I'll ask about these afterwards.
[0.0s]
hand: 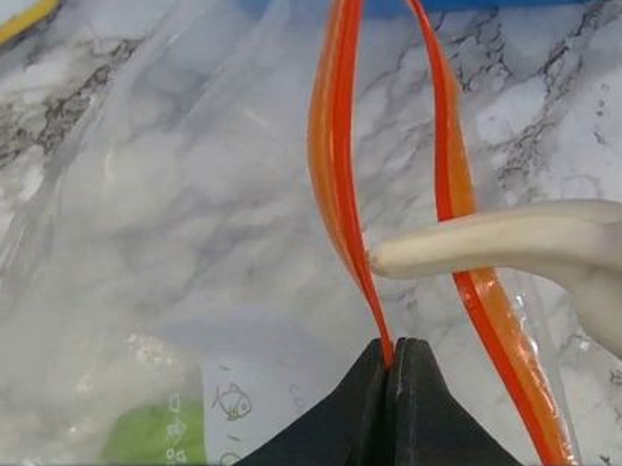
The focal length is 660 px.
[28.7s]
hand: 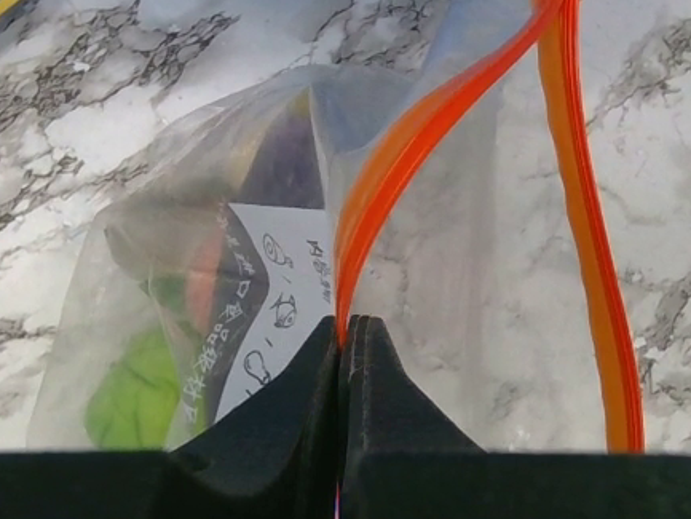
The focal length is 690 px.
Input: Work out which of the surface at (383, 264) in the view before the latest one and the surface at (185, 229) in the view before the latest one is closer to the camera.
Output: the surface at (383, 264) in the view before the latest one
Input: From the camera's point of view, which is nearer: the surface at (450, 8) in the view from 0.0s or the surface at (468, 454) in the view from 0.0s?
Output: the surface at (468, 454) in the view from 0.0s
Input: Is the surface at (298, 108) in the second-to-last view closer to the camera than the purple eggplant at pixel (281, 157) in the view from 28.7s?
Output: no
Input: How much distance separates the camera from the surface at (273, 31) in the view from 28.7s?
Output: 0.403 m
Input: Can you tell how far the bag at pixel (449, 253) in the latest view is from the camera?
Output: 0.381 m
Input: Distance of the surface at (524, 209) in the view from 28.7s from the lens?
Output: 0.393 m
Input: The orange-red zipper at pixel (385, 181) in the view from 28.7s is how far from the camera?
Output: 0.138 m
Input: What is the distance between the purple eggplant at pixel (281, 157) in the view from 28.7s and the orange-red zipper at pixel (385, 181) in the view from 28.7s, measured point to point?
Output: 0.186 m
